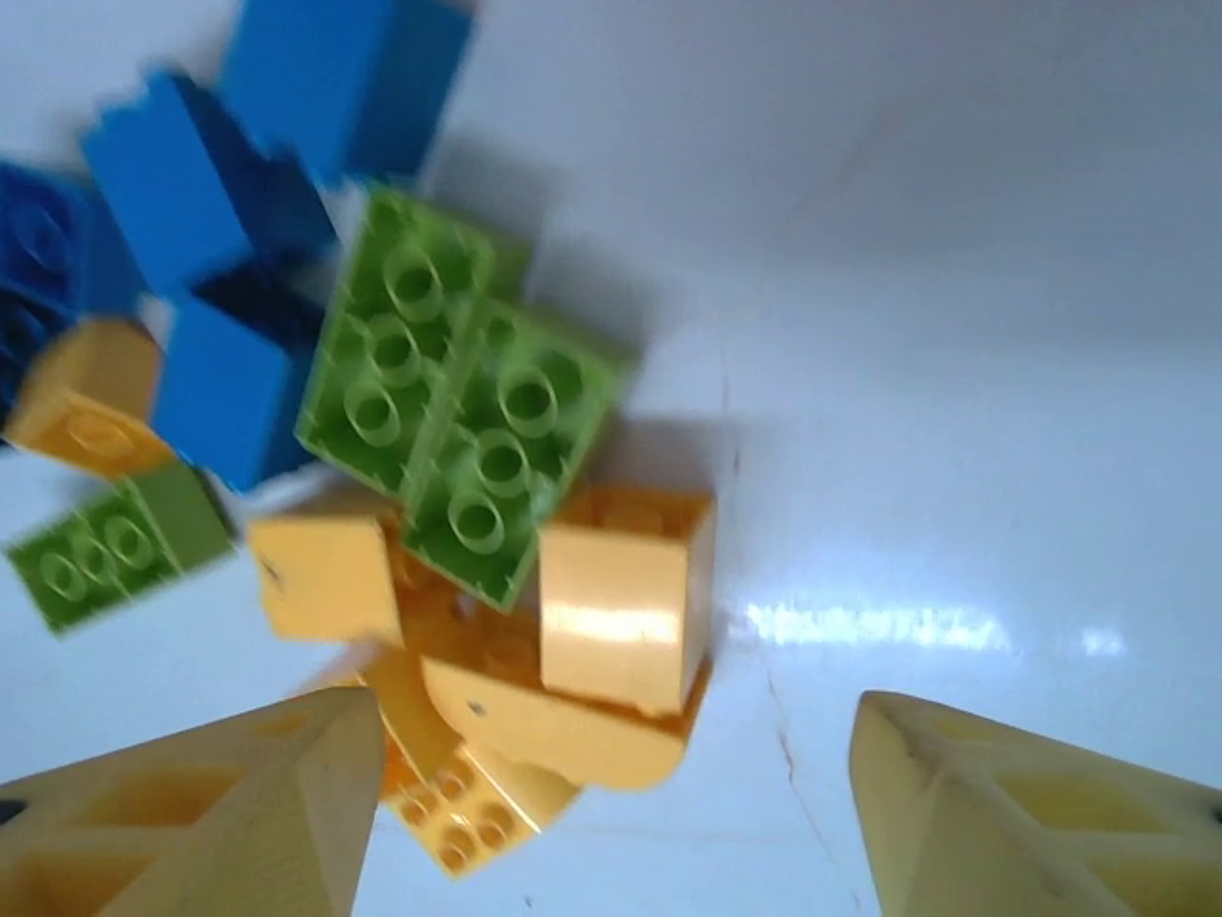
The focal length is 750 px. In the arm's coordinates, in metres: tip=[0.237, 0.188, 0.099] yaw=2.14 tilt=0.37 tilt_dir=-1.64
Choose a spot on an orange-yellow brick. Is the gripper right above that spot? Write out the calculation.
Orange-yellow brick: at (621, 602)
Going straight down, the gripper lands at: (712, 544)
Offset right in the picture ≈ -0.016 m
Offset up in the picture ≈ -0.011 m
Picture right, in the arm's axes = (cos(yaw), sin(yaw)) = (cos(2.14), sin(2.14)) = (-0.539, 0.842)
Picture up, in the arm's axes = (-sin(yaw), cos(yaw)) = (-0.842, -0.539)
Move = offset right × picture right + offset up × picture up = -0.016 × (-0.539, 0.842) + (-0.011) × (-0.842, -0.539) = (0.018, -0.008) m
Goal = tip + move = (0.237, 0.188) + (0.018, -0.008) = (0.255, 0.180) m
Length of the move = √(0.018² + (-0.008)²) = 0.01970 m
Lined up (within 0.02 m)? 0.01970 < 0.02, so yes
